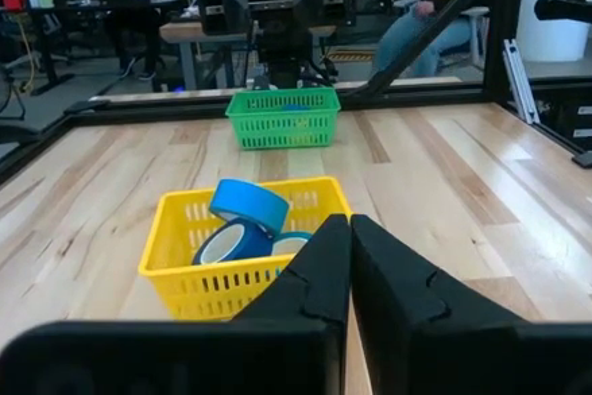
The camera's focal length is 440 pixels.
is the tape near [243, 200] thinner than 65 millimetres across -> Yes
